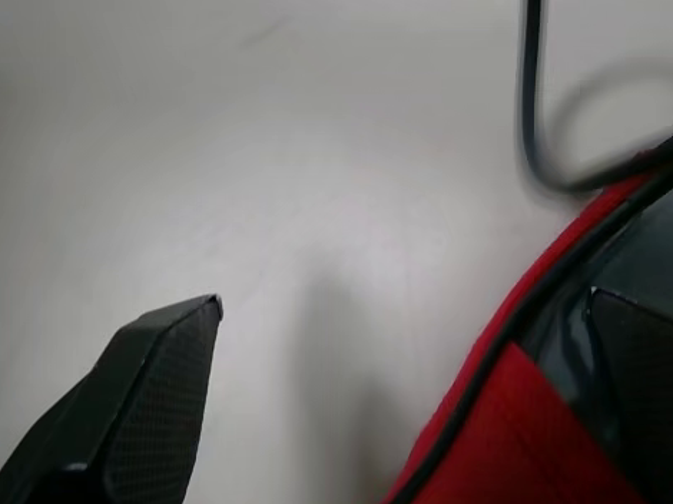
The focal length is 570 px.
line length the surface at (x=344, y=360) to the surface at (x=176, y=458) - 5 cm
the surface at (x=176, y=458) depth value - 8 cm
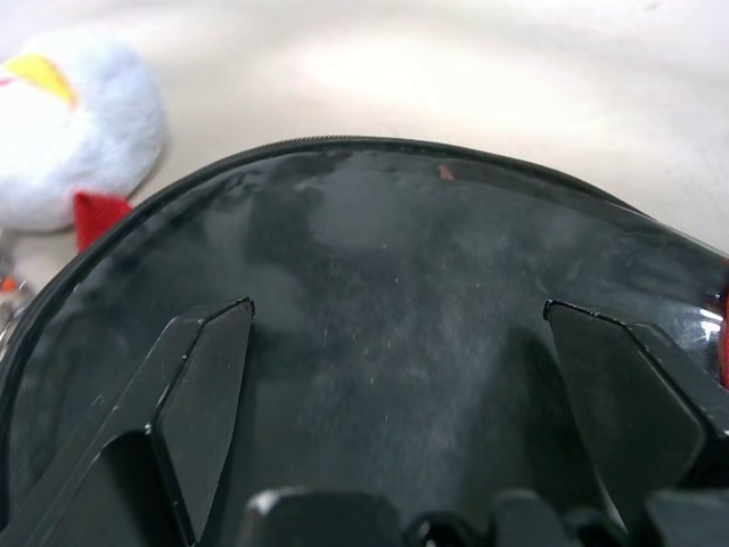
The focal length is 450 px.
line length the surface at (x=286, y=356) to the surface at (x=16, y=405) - 6 cm
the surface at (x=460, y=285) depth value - 12 cm
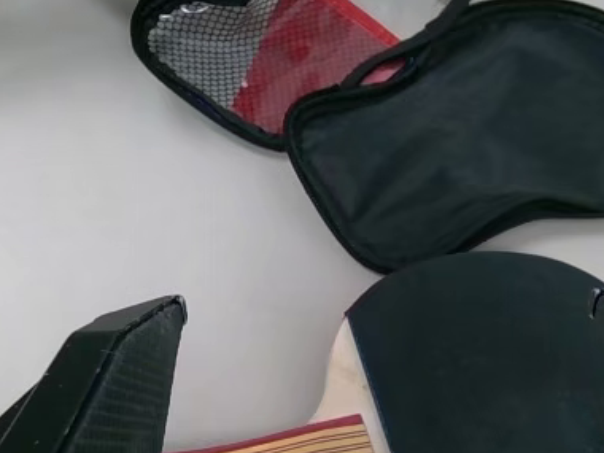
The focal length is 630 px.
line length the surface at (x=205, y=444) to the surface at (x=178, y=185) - 13 cm
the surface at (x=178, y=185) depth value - 30 cm
